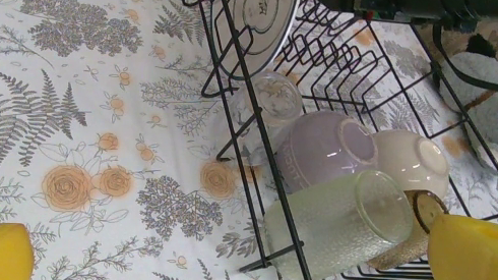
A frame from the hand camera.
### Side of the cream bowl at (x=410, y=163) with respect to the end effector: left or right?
right

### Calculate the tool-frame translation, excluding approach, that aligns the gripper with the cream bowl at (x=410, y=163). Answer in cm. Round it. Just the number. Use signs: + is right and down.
(21, 19)

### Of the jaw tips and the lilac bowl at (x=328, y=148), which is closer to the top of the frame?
the lilac bowl at (x=328, y=148)

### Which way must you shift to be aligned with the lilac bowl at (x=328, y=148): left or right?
right

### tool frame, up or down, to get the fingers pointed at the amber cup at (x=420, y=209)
down

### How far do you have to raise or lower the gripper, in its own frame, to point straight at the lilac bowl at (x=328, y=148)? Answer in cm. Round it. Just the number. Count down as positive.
14

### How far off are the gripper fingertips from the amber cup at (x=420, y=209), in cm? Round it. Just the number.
34

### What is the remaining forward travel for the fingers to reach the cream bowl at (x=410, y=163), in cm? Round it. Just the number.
29

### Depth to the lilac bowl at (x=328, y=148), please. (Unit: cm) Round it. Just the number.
39

